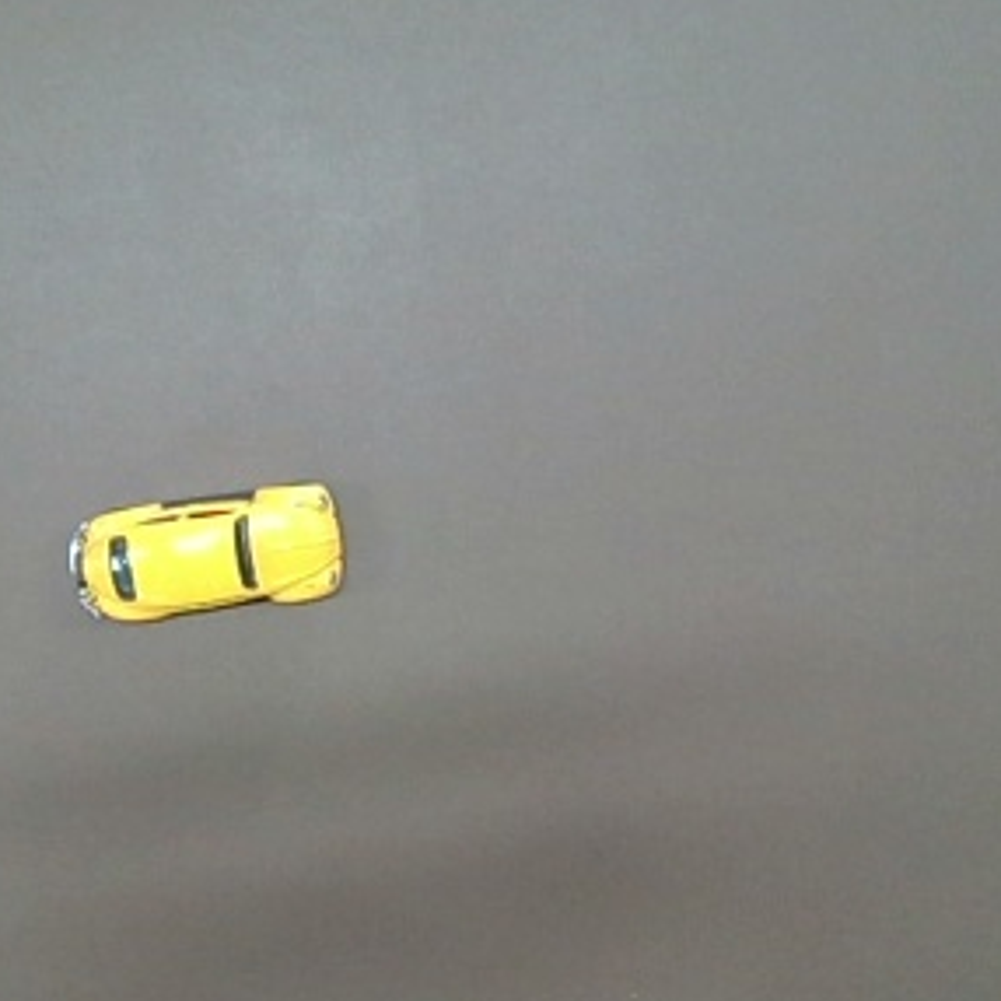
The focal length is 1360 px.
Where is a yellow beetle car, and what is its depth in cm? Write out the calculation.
Location: (208, 547)
Endpoints: (71, 571), (342, 537)
Span in pixels = √((342 - 71)² + (571 - 537)²) = 273 px
Real span ≈ 11.1 cm
Distance from the camera = focal length · real span / span in pixels = 1360 · 11.1 / 273 = 55.3 cm
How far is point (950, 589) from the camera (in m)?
0.575
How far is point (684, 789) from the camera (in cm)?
59.0
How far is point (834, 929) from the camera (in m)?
0.602
